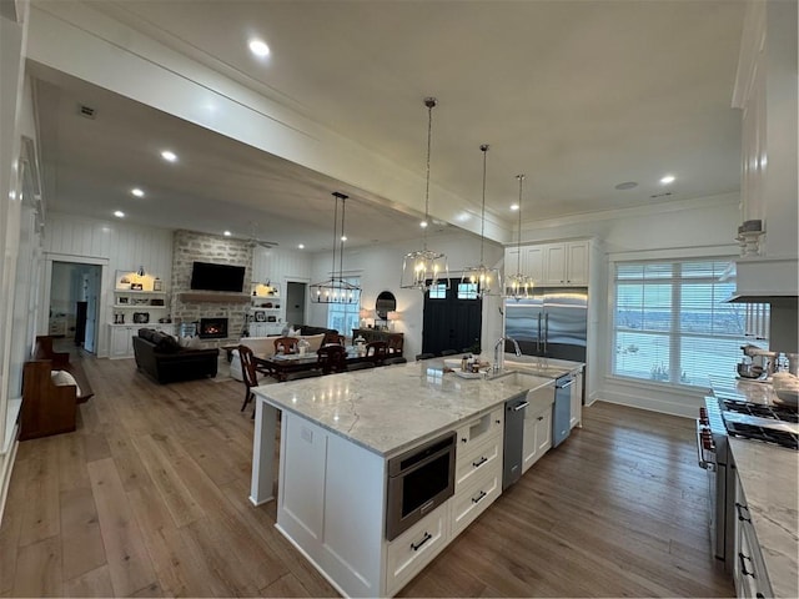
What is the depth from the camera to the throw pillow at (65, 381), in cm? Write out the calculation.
Edges: (51, 372), (80, 389)
Physical size parallel to the image plane ≈ 40.2 cm
Size in the image = √((80 − 51)² + (389 − 372)²) = 34 px
Focal length ≈ 330 px
Distance from the camera = focal length × physical size ÷ size in the image = 330 × 40.2 ÷ 34 = 390.2 cm
